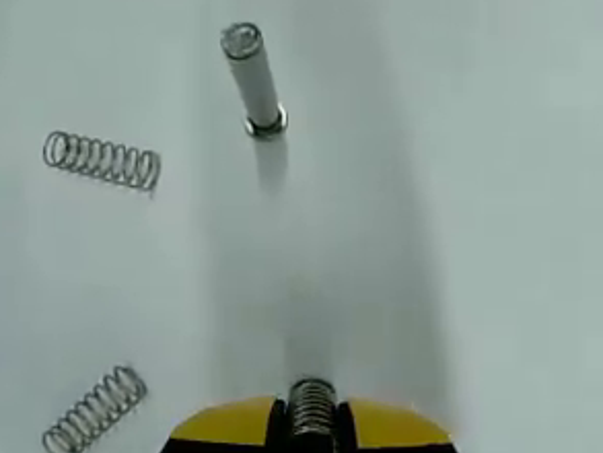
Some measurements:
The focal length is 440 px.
What is the depth value of the spot at [169, 163]? (in centimeters) Tell me briefly. The spot at [169, 163] appears at a camera distance of 16.6 cm.
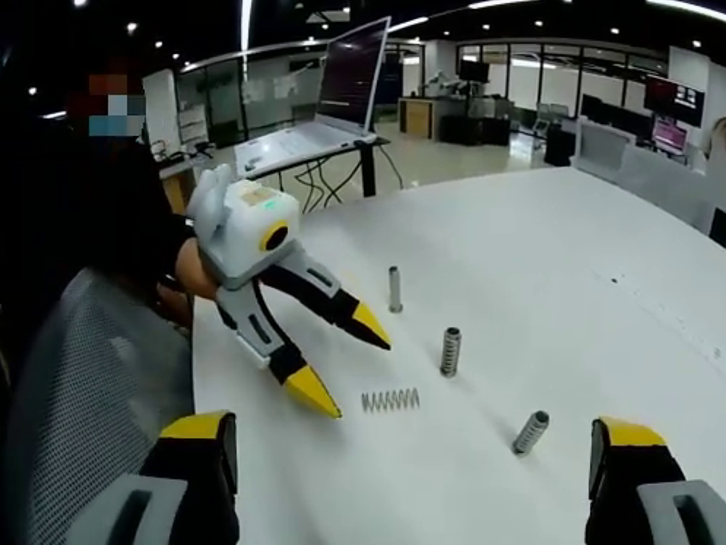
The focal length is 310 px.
What is the depth value of the spot at [282, 116]? (in centimeters) Tell me briefly. The spot at [282, 116] appears at a camera distance of 545.8 cm.
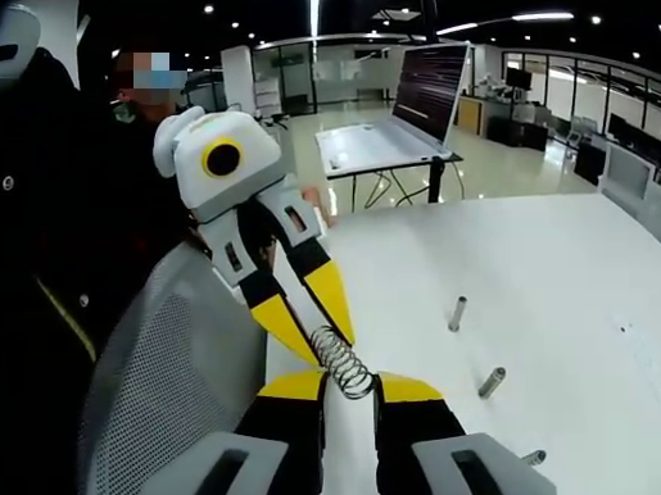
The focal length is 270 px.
What is the depth value of the spot at [487, 46]? (in centimeters) Tell me briefly. The spot at [487, 46] appears at a camera distance of 422.8 cm.
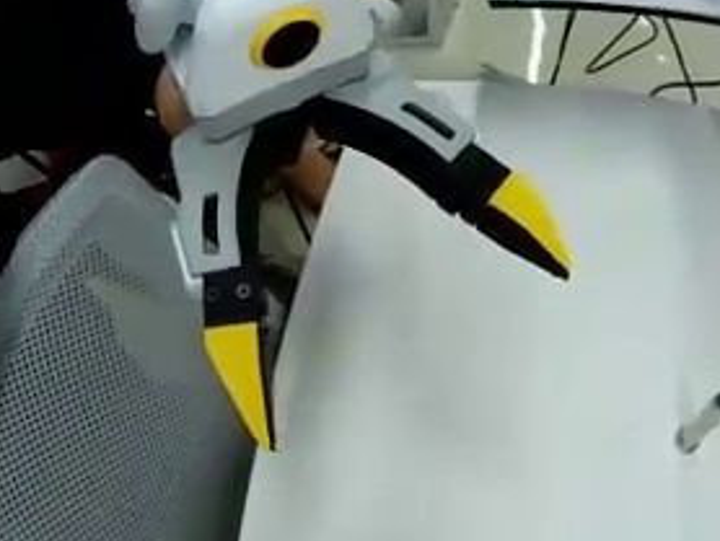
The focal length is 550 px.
What is the depth value of the spot at [244, 187]? (in centimeters) Tell me briefly. The spot at [244, 187] appears at a camera distance of 22.4 cm.
